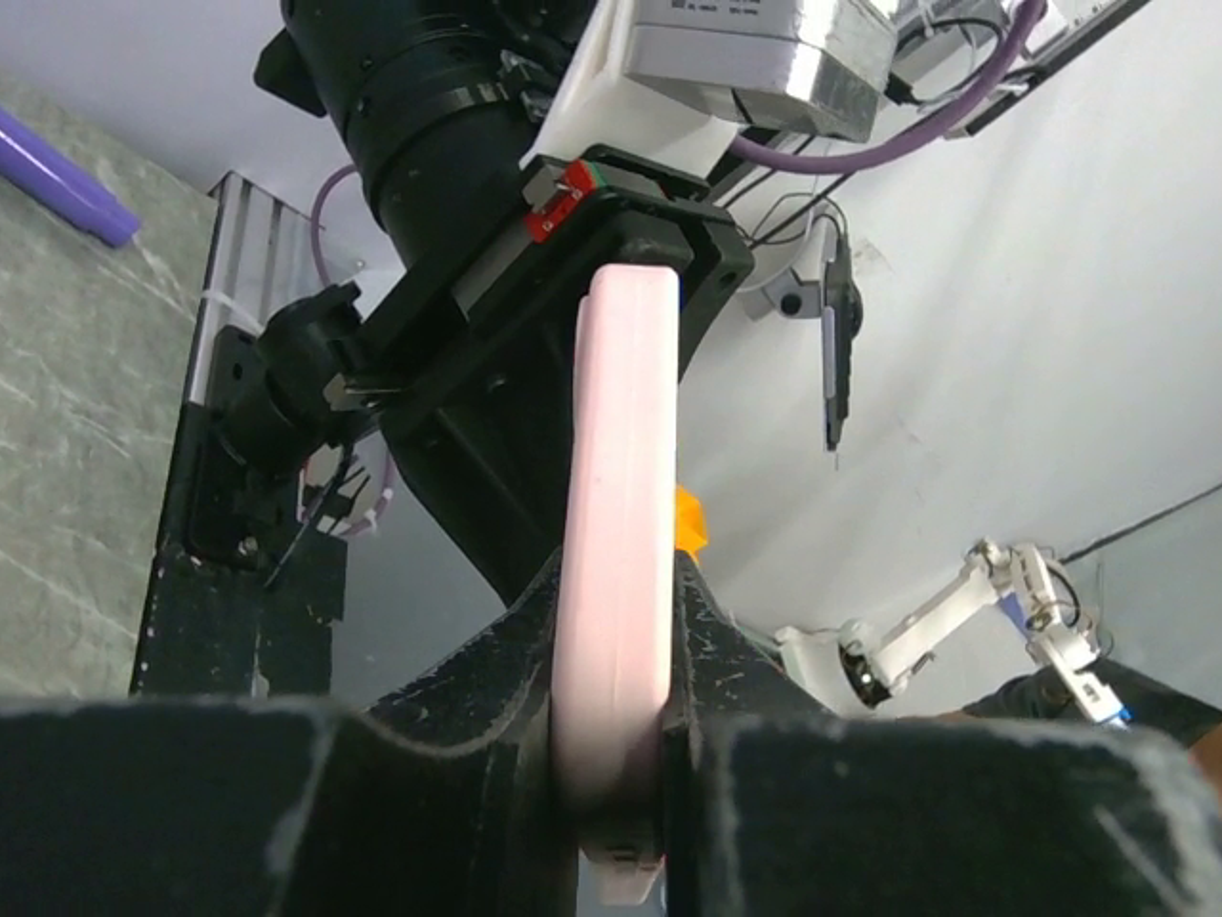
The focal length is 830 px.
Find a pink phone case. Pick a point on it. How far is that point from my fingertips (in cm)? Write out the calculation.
Where the fingertips would meet: pixel (632, 560), depth ≈ 14.9 cm
Pink phone case: pixel (615, 606), depth ≈ 8.5 cm
Forward = object depth - fingertip depth = 8.5 - 14.9 = -6.4 cm
Right of the fingertips ≈ 0.1 cm
Down from the fingertips ≈ -0.3 cm
Total distance = sqrt(forward^2 + right^2 + down^2) = sqrt((-6.4)^2 + 0.1^2 + (-0.3)^2) = 6.4 cm
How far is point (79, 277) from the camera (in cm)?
53.8
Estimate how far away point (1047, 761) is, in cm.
3.4
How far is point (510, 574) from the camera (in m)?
0.223
